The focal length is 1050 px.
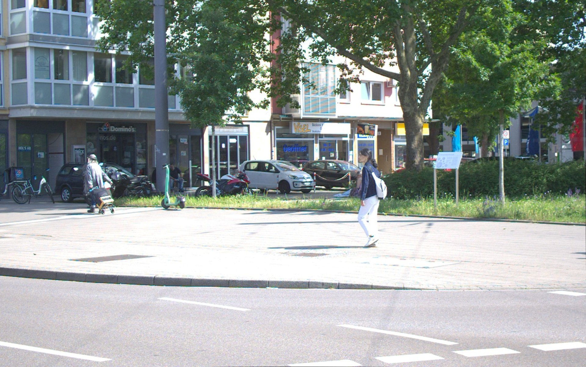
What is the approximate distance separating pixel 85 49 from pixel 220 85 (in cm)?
1369

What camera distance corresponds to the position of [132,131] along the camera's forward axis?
152 feet

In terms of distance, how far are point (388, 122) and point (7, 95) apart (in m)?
25.7

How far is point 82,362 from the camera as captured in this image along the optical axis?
7.77 m

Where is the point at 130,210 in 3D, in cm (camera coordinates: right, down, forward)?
(-414, 77, 2687)

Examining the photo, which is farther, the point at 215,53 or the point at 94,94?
the point at 94,94

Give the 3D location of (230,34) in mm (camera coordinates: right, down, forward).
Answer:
(-1950, -4614, 33465)

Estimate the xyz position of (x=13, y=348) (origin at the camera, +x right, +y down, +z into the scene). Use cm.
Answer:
(-223, 134, 840)

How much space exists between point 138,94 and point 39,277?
30.2m

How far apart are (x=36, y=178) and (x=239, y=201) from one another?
10.8 metres

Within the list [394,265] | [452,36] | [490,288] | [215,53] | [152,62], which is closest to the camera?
[490,288]

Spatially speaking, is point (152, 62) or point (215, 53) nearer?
point (215, 53)

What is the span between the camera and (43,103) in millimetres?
39882

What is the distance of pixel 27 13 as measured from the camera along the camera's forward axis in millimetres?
40356

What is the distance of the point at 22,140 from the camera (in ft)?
134

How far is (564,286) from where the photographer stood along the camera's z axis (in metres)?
12.7

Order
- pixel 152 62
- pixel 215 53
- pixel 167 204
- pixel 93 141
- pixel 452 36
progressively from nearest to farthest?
pixel 167 204 → pixel 215 53 → pixel 152 62 → pixel 452 36 → pixel 93 141

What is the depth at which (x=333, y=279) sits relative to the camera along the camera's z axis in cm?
1304

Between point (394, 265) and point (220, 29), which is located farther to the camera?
point (220, 29)

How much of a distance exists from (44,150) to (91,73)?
358 centimetres

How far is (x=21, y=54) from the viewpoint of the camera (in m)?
40.6

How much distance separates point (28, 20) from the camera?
1587 inches

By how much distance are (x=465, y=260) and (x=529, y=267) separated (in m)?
1.25
